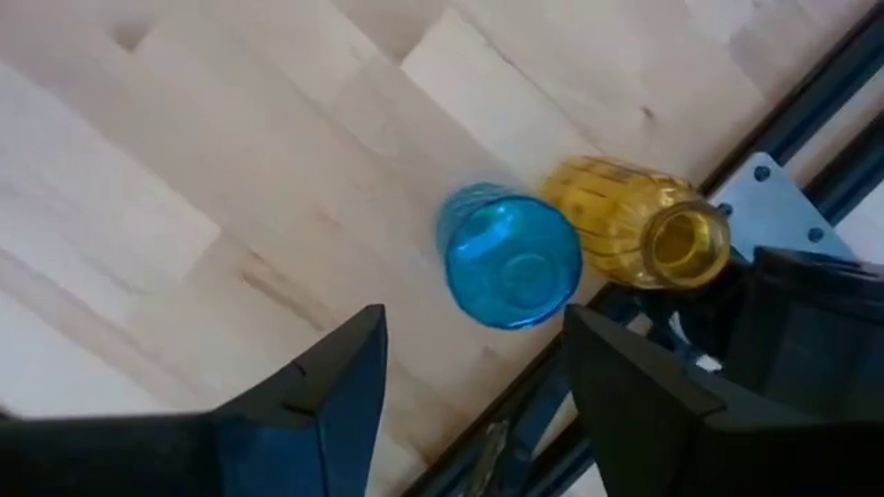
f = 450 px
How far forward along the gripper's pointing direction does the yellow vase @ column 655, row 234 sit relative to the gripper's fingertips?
84 mm
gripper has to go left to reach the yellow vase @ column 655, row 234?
no
